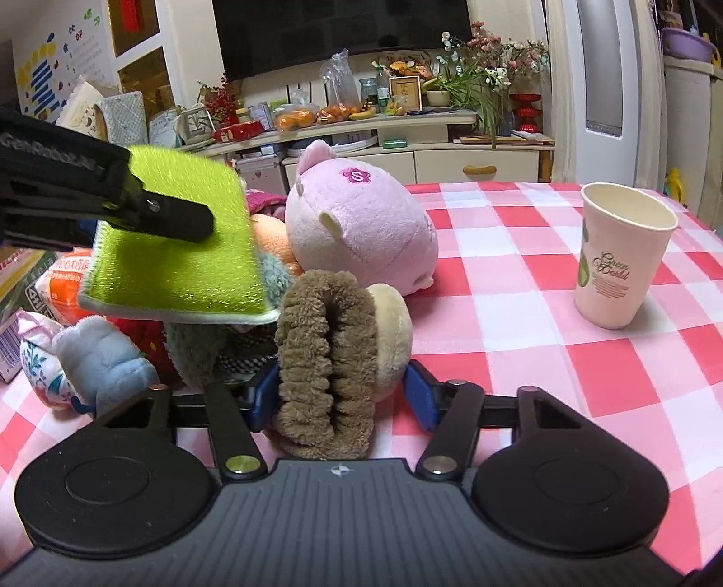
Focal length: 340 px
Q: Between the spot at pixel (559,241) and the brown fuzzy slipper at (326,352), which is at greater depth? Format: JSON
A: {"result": "spot at pixel (559,241)"}
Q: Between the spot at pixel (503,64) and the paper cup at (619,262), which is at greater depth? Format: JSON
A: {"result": "spot at pixel (503,64)"}
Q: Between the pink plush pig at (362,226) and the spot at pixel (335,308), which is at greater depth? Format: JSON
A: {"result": "pink plush pig at (362,226)"}
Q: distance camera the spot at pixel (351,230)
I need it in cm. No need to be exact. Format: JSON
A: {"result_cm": 16}
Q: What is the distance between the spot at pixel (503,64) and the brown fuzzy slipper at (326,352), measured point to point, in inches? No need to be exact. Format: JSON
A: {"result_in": 57}
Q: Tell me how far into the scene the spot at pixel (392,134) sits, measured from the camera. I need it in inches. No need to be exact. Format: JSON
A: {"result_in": 46}
